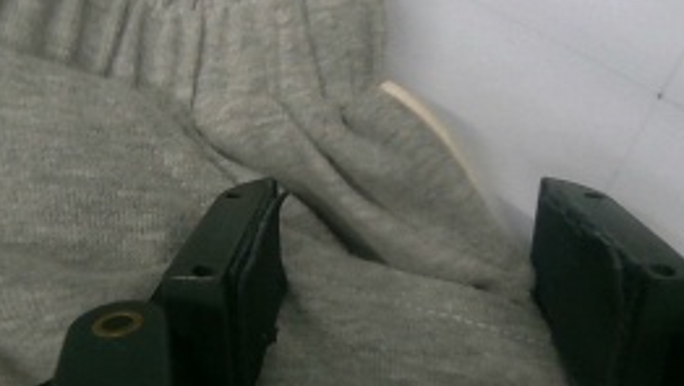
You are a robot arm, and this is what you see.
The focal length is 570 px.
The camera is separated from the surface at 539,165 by 4.4 inches.
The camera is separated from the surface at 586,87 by 4.5 inches.
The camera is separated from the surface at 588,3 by 4.6 inches.
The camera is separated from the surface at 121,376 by 2.4 inches.
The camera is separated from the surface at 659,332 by 2.8 inches.
